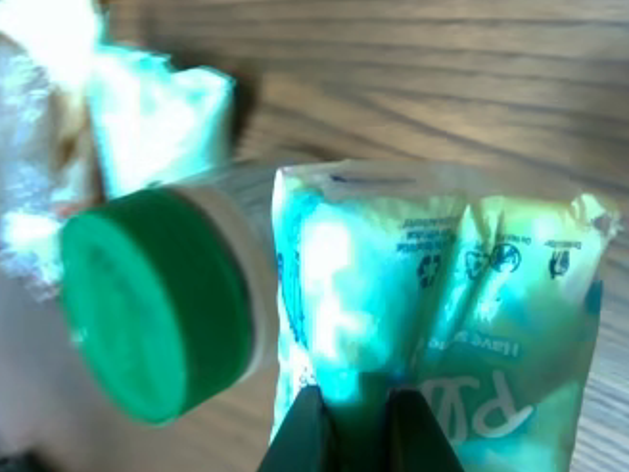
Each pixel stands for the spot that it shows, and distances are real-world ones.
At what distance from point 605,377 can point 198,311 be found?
0.117 metres

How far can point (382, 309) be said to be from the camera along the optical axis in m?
0.086

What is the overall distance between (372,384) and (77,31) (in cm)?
25.6

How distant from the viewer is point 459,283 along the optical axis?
0.304 ft

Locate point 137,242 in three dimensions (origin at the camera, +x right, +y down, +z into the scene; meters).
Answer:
(-0.045, 0.001, 0.167)

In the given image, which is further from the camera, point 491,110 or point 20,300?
point 20,300

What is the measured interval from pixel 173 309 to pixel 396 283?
0.092 meters

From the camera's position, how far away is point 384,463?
8.6 centimetres

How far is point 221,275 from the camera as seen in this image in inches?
6.82

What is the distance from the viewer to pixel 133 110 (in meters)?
0.246

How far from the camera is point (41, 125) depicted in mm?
312

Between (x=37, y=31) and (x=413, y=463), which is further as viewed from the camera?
(x=37, y=31)

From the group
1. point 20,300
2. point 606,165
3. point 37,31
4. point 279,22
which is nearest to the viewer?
point 606,165

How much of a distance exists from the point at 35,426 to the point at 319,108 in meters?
0.454

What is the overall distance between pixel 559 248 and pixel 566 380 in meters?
0.023

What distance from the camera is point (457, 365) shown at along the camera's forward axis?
0.096 m

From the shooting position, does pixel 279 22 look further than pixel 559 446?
Yes

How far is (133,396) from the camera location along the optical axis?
193 millimetres

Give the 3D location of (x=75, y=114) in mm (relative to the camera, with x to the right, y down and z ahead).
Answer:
(-116, -60, 314)

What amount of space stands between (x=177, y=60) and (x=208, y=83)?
5.4 cm

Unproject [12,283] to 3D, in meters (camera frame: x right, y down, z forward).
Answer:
(-0.220, 0.034, 0.486)

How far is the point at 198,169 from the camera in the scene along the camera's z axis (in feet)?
0.801

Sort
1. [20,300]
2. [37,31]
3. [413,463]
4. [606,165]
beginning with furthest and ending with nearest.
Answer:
[20,300]
[37,31]
[606,165]
[413,463]
